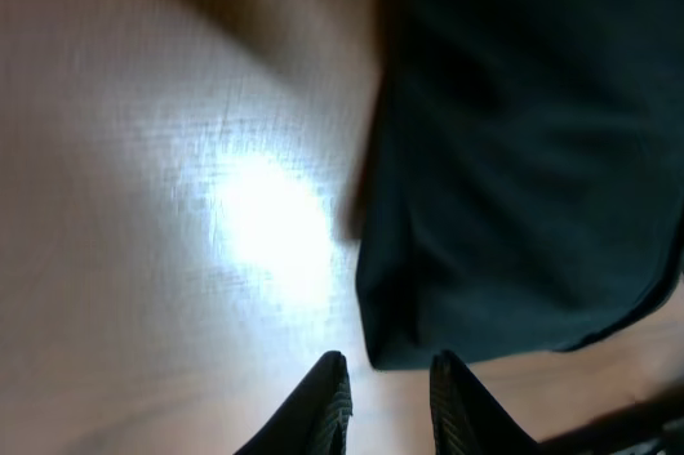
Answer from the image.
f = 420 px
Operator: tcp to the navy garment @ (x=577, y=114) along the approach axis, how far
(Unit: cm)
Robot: 9.5
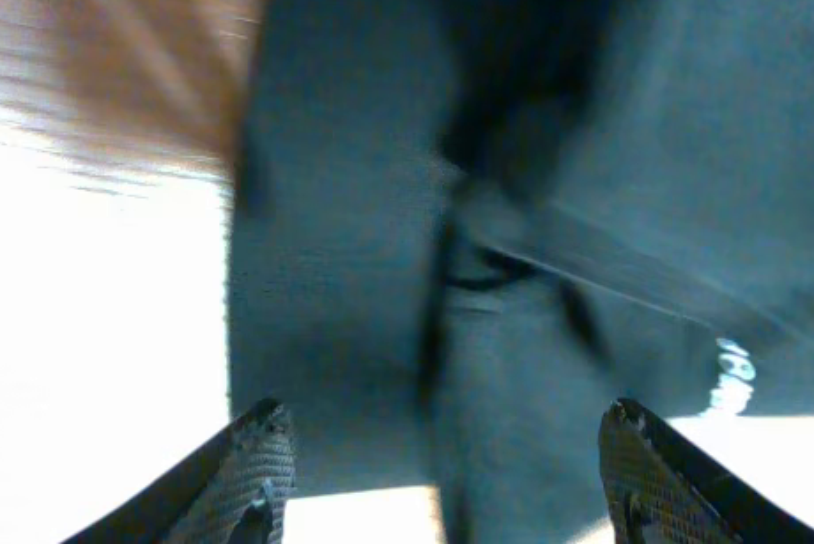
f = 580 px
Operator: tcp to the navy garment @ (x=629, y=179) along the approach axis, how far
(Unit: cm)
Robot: 7.9
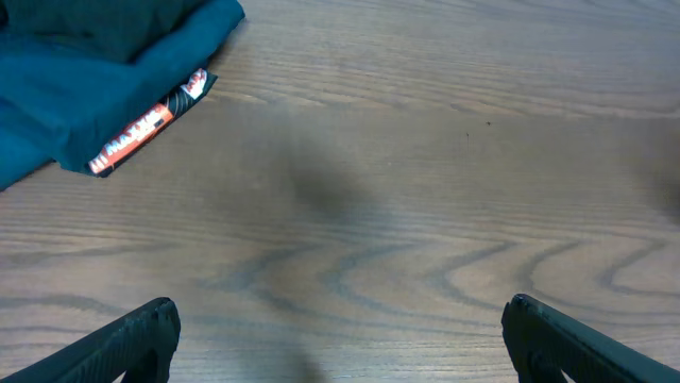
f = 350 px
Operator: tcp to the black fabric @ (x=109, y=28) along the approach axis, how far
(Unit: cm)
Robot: 26.7
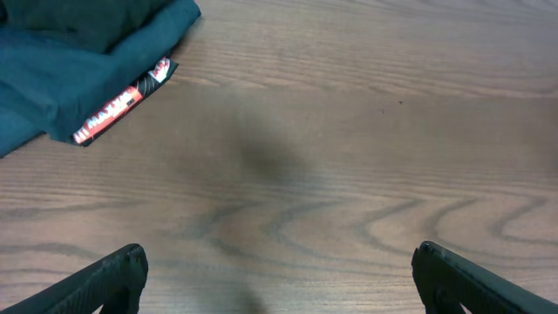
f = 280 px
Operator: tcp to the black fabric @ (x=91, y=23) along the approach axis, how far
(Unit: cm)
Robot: 26.9
